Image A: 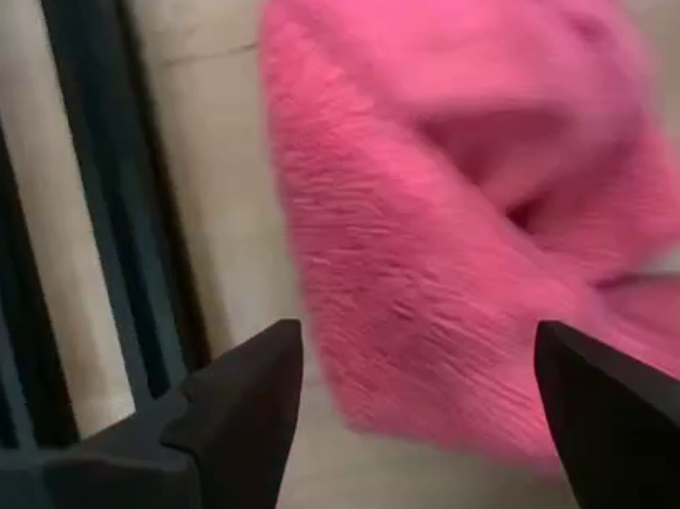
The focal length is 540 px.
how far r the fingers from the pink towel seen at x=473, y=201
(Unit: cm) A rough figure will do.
4 cm.
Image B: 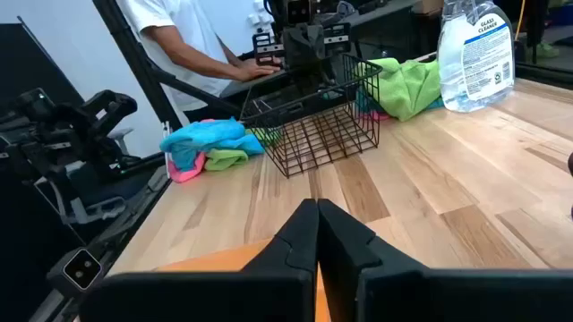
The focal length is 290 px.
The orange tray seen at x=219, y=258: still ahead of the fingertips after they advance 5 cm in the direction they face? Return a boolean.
True
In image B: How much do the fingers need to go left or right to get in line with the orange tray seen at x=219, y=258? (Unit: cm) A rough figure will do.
Left 8 cm.
